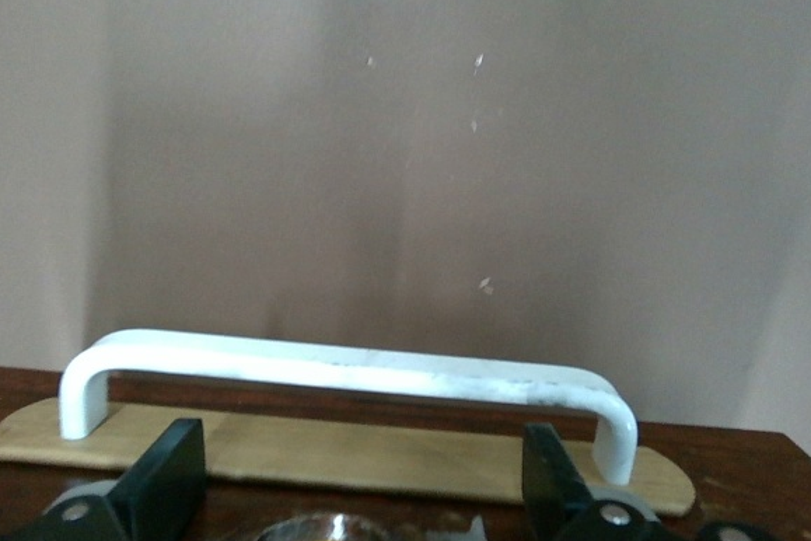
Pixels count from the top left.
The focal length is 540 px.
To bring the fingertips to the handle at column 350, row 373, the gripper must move 3 millimetres to the left, 27 millimetres up and 9 millimetres back.
